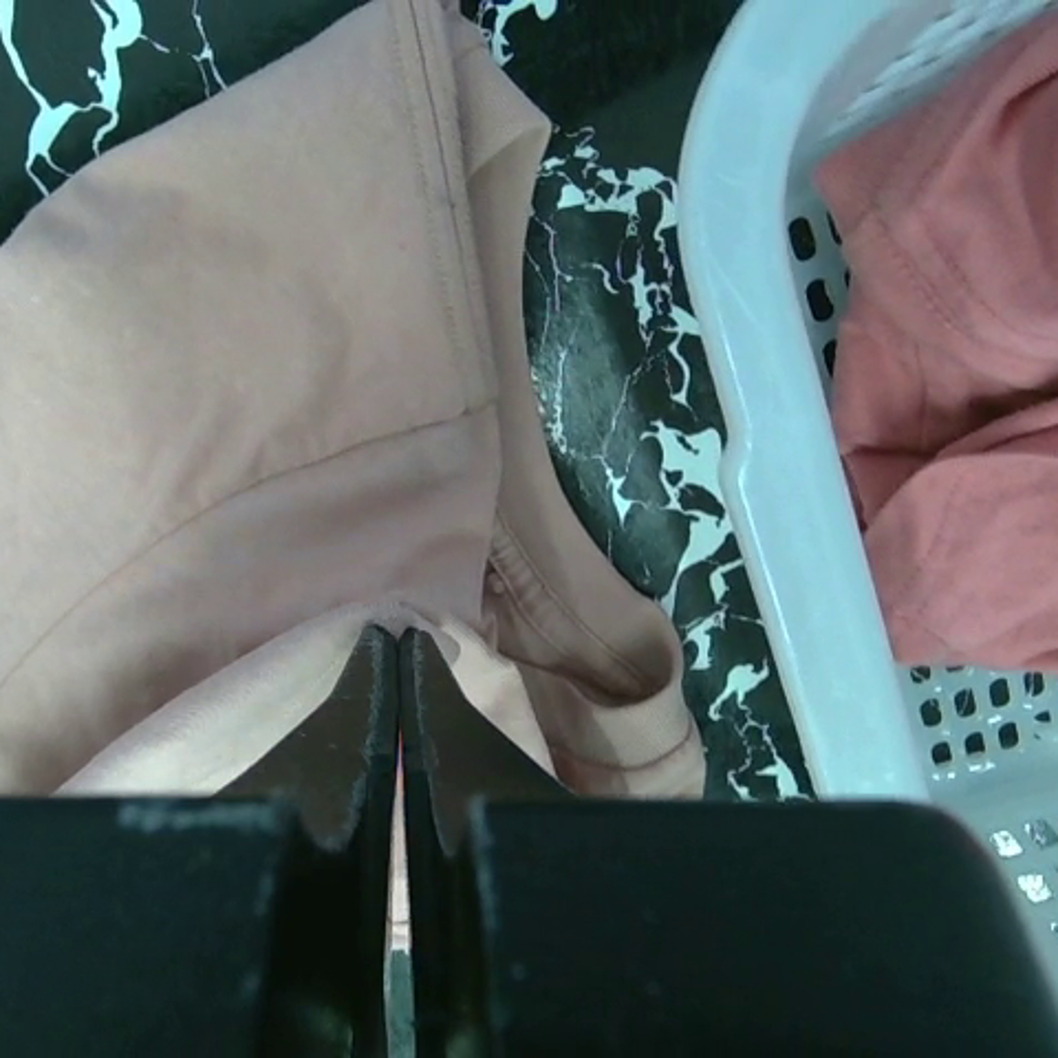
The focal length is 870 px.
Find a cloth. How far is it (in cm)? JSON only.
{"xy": [968, 199], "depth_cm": 15.8}
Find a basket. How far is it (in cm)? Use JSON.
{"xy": [999, 748], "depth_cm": 25.3}
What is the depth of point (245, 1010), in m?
0.033
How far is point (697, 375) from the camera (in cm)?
22.6
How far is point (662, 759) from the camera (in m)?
0.236
